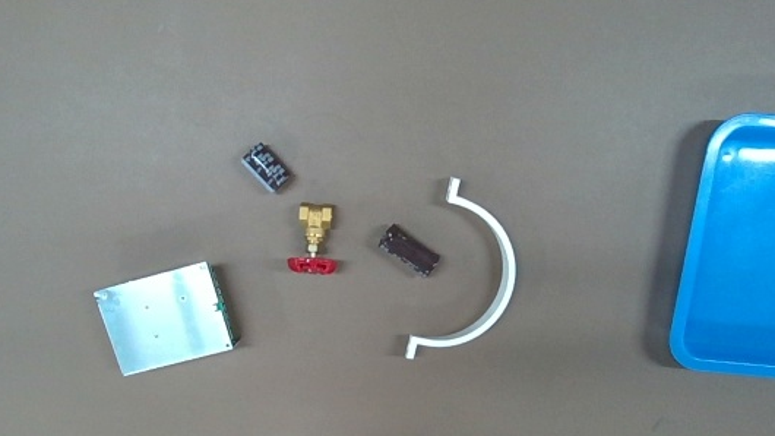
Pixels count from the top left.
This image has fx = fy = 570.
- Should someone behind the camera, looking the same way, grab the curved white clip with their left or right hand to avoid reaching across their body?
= right
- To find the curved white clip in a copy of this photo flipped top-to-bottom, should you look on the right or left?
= right
